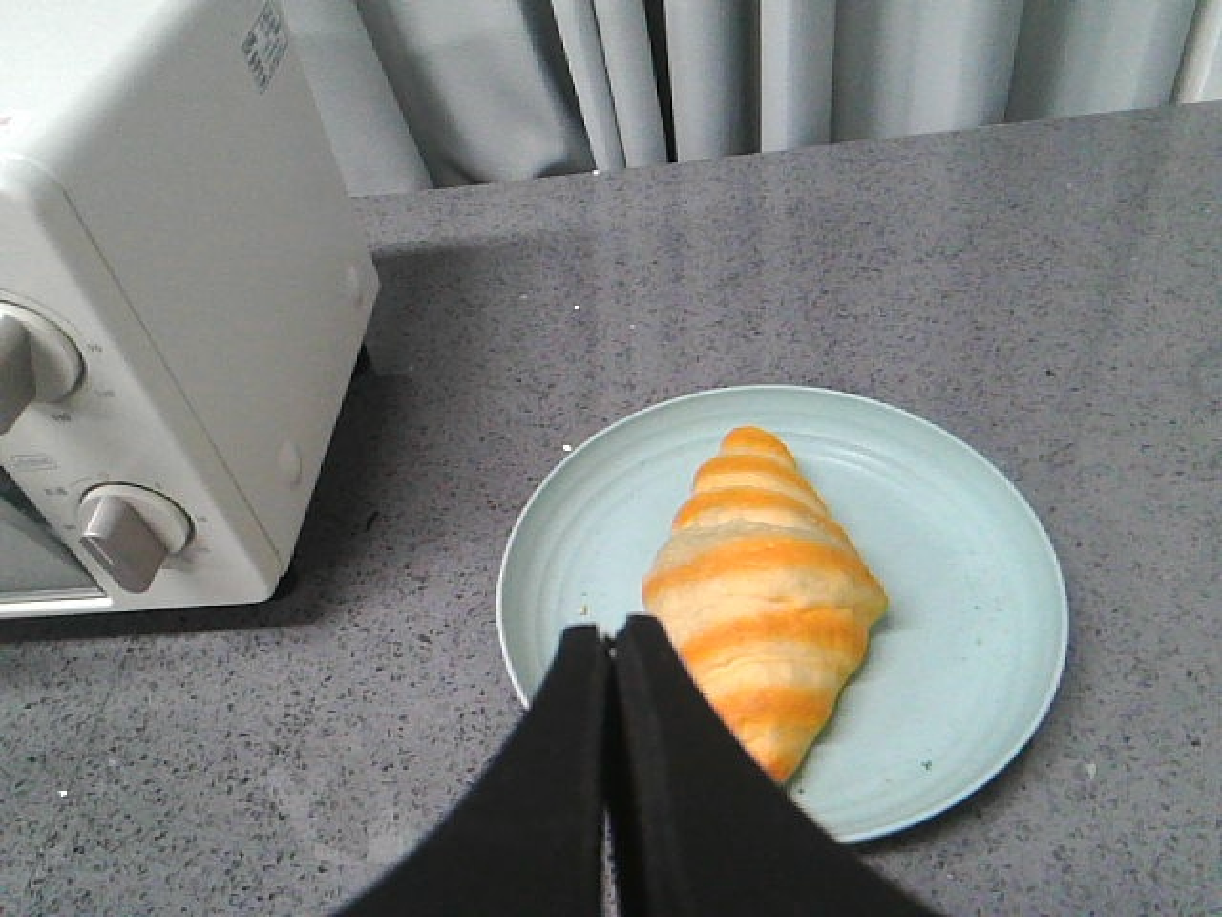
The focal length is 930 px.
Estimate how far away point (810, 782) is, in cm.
30.6
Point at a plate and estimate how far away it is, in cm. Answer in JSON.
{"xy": [951, 688], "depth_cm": 32.2}
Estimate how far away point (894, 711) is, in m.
0.319
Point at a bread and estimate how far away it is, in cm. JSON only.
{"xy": [760, 591], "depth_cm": 30.9}
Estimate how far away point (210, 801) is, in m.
0.330
